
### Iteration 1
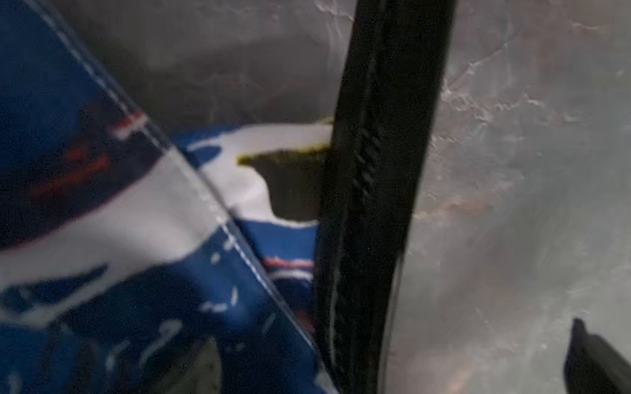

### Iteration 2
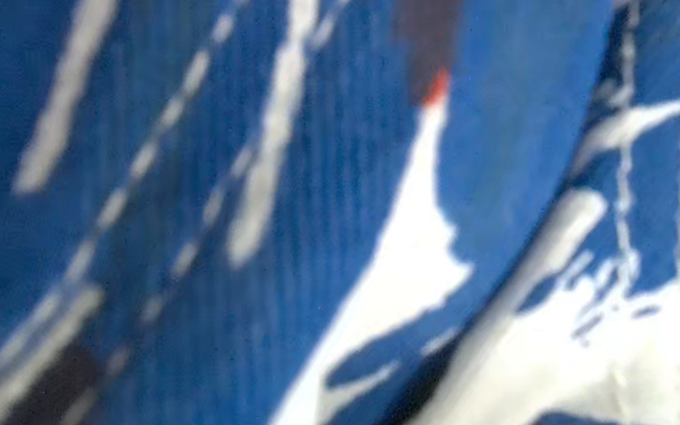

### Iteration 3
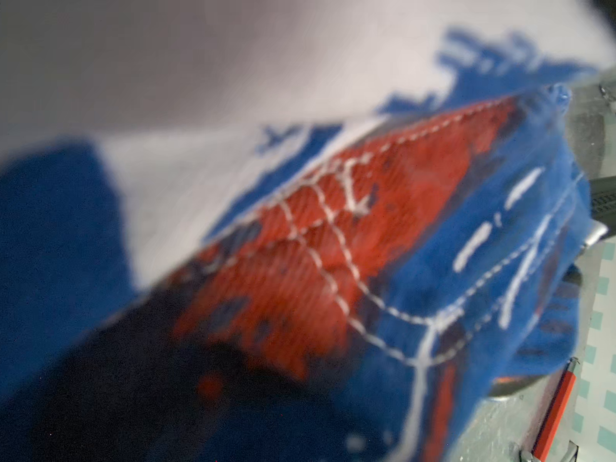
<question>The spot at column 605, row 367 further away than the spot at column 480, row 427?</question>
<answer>yep</answer>
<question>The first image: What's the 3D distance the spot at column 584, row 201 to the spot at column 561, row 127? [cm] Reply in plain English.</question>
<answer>My estimate is 5.8 cm.</answer>
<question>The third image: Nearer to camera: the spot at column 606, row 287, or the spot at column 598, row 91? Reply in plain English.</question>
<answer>The spot at column 598, row 91, I think.</answer>
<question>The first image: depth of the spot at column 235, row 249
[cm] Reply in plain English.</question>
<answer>The depth is 11.1 cm.</answer>
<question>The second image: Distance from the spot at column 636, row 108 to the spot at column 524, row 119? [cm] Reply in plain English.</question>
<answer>Around 1.4 cm, point to point.</answer>
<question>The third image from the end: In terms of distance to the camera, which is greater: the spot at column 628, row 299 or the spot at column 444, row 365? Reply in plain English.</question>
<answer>The spot at column 628, row 299, it's more distant.</answer>
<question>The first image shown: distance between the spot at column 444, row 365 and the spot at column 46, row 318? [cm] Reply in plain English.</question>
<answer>About 16.5 cm.</answer>
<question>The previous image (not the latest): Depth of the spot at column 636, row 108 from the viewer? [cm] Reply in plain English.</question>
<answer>Roughly 6.8 cm.</answer>
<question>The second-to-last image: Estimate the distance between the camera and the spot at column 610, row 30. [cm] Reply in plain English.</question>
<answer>Looks like 6.9 cm.</answer>
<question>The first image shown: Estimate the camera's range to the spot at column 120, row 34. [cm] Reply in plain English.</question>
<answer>It's 9.5 cm away.</answer>
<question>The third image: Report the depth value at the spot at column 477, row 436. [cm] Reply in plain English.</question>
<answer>Somewhere near 20.6 cm.</answer>
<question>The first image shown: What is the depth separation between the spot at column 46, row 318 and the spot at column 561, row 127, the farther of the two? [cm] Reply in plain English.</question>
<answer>Looks like 7.6 cm.</answer>
